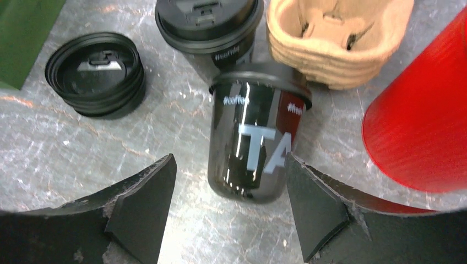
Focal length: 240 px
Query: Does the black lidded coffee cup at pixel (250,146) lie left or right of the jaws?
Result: Right.
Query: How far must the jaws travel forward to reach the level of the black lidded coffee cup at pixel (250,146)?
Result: 2 cm.
